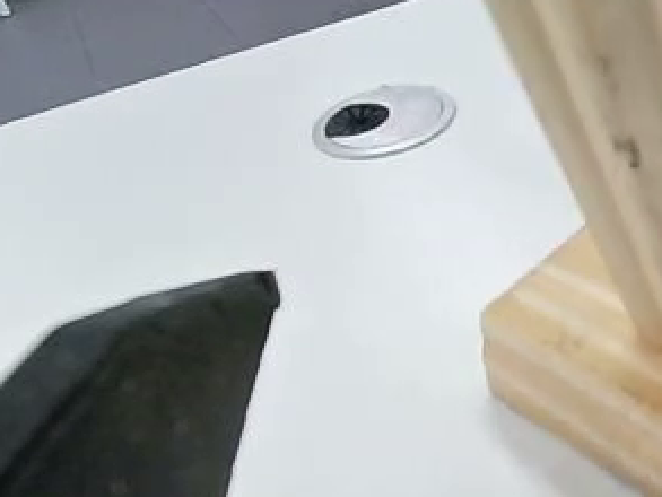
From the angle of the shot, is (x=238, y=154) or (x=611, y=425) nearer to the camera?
(x=611, y=425)

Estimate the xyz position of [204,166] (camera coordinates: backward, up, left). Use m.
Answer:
(-0.309, 0.035, 0.051)

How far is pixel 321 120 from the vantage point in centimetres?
31.7

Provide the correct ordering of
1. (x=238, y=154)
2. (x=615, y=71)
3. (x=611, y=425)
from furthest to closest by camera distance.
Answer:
(x=238, y=154) → (x=611, y=425) → (x=615, y=71)

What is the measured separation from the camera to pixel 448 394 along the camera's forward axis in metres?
0.176

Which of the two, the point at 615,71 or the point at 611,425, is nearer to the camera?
the point at 615,71

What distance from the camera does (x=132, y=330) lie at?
0.073 m

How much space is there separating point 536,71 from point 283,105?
9.54 inches

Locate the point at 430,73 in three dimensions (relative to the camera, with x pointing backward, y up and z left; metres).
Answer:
(-0.326, 0.084, -0.047)

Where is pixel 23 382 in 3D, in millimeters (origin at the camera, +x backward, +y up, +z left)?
(-68, -12, 26)

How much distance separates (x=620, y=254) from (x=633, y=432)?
0.040 meters

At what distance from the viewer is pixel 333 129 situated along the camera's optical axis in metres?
0.307

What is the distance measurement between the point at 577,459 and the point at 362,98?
21.4 cm

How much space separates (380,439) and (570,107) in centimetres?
10.1

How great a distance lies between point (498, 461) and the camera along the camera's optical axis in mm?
157

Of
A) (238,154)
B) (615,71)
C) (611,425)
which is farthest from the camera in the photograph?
(238,154)

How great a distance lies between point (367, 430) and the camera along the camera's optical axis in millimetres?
174

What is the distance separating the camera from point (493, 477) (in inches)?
6.05

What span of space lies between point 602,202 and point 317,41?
292 millimetres

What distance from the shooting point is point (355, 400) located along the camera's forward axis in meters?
0.184

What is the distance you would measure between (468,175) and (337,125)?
77mm

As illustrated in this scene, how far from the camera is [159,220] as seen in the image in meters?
0.285
